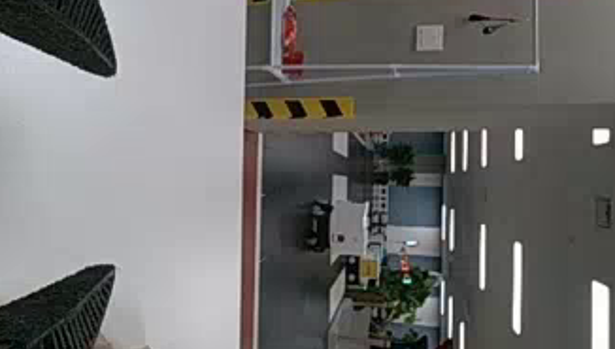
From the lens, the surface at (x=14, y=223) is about 0.247 metres away.
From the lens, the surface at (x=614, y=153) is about 3.494 metres away.
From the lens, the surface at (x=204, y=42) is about 0.488 metres away.
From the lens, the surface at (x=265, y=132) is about 3.248 metres away.
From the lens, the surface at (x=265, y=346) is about 3.408 metres away.
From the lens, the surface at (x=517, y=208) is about 6.274 metres away.
